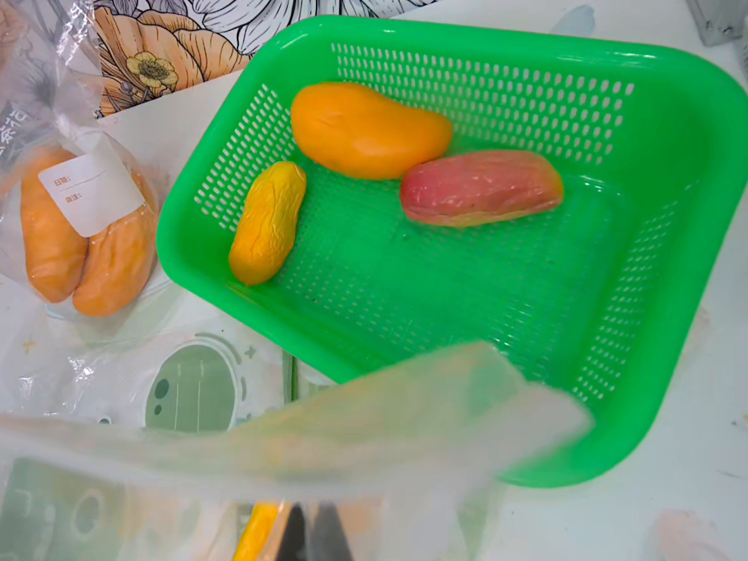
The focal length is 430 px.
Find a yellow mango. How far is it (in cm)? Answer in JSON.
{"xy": [367, 136], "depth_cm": 38.1}
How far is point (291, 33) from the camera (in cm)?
40.9
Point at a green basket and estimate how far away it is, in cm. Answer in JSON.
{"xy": [577, 284], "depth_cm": 32.4}
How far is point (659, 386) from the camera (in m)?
0.214
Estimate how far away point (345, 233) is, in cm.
41.6
